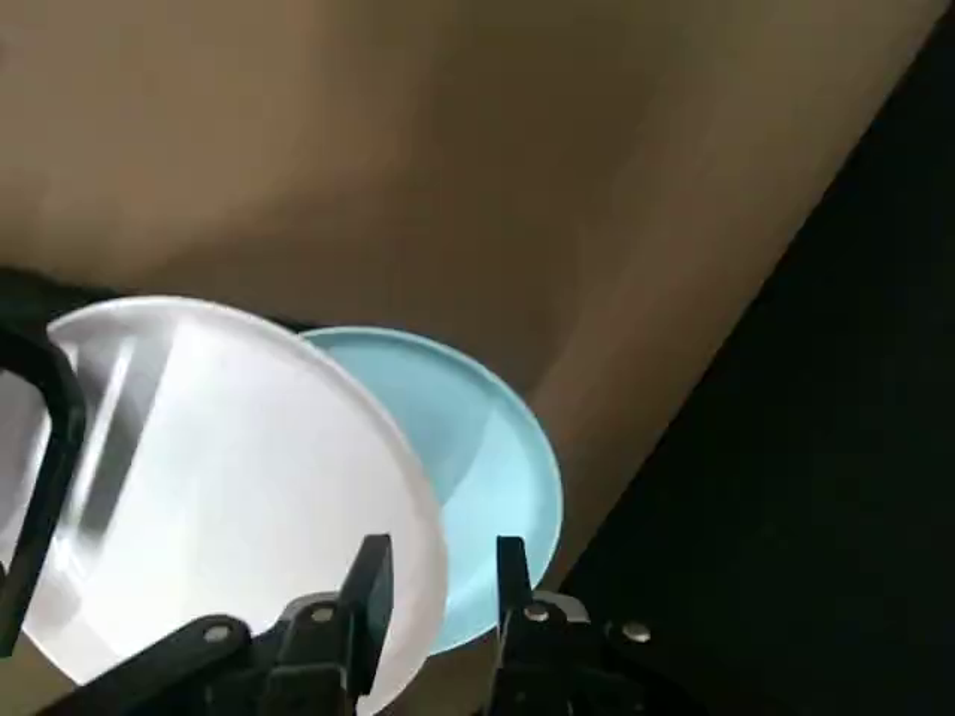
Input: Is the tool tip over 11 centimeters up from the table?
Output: yes
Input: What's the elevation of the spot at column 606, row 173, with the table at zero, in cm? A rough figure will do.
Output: 0
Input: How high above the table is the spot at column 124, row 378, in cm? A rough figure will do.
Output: 5
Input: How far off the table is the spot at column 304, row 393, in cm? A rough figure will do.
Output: 9
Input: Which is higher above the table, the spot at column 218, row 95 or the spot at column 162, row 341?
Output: spot at column 162, row 341
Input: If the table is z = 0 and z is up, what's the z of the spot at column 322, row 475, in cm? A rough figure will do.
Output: 10
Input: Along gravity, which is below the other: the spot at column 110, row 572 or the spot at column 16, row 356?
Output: spot at column 16, row 356
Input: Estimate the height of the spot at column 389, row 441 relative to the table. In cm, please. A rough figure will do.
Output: 12
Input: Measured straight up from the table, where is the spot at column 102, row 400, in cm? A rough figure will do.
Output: 4
